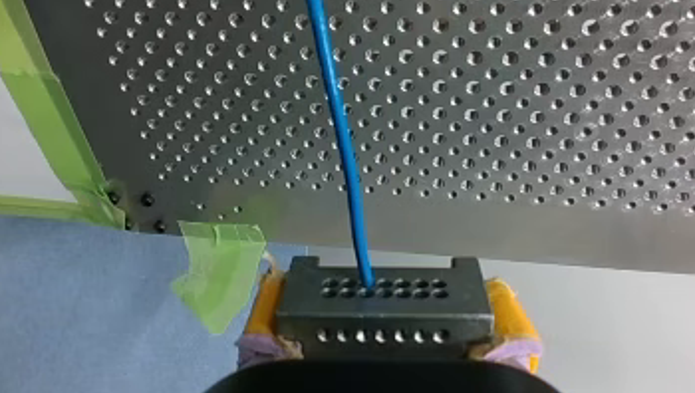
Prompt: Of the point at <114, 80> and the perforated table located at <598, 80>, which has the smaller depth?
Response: perforated table located at <598, 80>

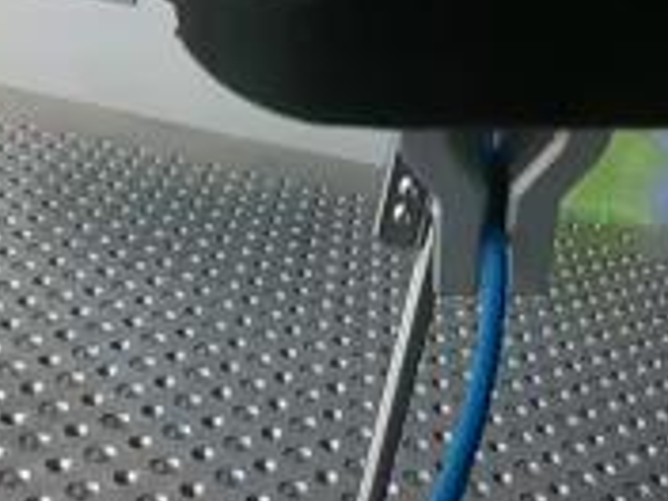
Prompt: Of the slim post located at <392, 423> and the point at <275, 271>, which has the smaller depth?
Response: slim post located at <392, 423>

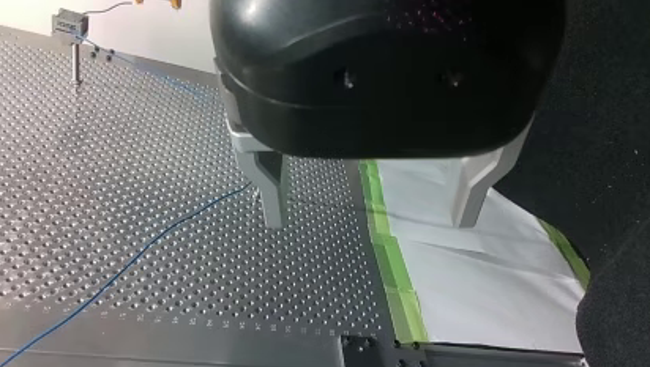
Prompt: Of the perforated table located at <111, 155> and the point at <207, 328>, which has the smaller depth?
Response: point at <207, 328>

